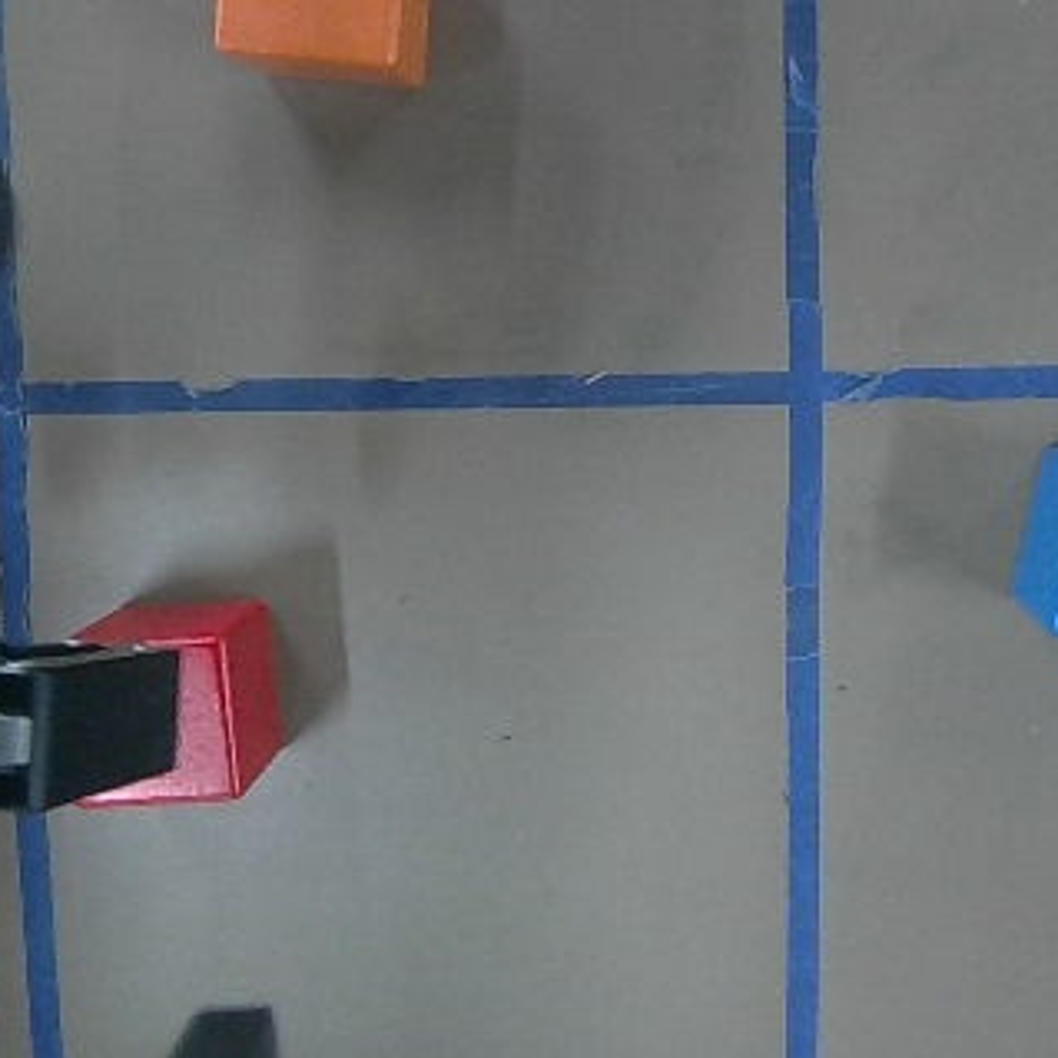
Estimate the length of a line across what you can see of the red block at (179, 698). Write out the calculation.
True size: about 6.0 cm
Opposite edges: (176, 603), (183, 799)
Size in the image = sqrt((183 - 176)^2 + (799 - 603)^2) = 196 px
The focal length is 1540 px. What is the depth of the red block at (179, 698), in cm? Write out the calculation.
Distance = focal length * true size / size in the image = 1540 * 6.0 / 196 = 47.1 cm
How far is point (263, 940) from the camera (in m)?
0.498
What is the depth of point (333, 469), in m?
0.478
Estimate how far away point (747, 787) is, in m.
0.486
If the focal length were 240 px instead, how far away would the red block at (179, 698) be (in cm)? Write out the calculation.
Distance = focal length * true size / size in the image = 240 * 6.0 / 196 = 7.3 cm
